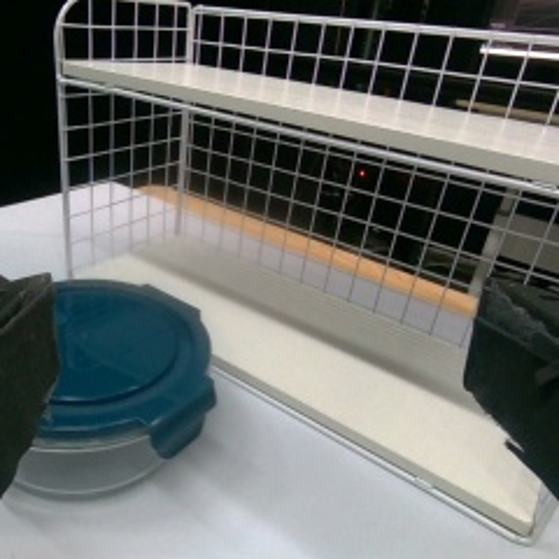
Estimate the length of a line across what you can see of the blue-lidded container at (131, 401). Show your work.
True span ≈ 13.5 cm
Opposite edges: (103, 493), (146, 288)
Span in pixels = √((146 - 103)² + (493 - 288)²) = 209 px
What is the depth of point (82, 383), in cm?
26.8
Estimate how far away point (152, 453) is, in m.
0.276
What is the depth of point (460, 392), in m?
0.368
